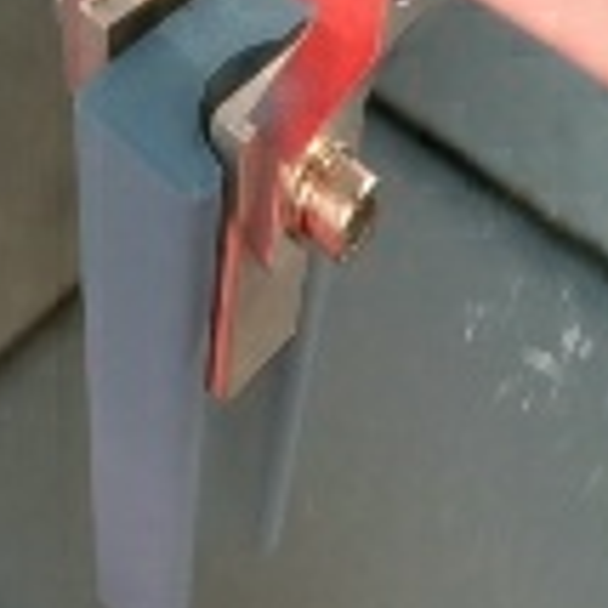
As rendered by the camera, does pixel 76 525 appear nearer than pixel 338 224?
No

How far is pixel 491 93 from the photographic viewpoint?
36.4 cm

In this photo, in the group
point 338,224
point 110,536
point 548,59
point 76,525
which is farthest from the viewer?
point 548,59

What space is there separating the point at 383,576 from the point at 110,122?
0.572ft

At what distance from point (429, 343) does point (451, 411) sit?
0.023 metres

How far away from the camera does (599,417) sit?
1.036 ft

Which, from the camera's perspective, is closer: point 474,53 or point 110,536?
point 110,536

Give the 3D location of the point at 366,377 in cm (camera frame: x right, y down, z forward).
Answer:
(2.0, 1.9, 31.3)

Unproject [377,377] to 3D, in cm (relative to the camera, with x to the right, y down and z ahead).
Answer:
(2.4, 1.9, 31.3)

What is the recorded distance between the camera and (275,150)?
121 mm

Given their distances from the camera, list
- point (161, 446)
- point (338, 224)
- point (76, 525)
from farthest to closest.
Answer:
point (76, 525) > point (161, 446) > point (338, 224)

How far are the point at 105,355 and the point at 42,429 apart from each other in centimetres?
14.3

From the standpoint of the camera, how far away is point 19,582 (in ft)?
0.831

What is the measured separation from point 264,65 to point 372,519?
0.565ft

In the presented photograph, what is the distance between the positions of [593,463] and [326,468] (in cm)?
8.6

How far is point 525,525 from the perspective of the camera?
0.946 ft

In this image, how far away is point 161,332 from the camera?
0.138 metres

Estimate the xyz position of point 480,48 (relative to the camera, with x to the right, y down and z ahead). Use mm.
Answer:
(64, -71, 367)

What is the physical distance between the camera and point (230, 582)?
0.865 feet

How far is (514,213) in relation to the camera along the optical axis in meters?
0.363

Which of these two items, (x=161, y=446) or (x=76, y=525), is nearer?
(x=161, y=446)

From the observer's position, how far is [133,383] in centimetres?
15.1

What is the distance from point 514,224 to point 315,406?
10.5 cm
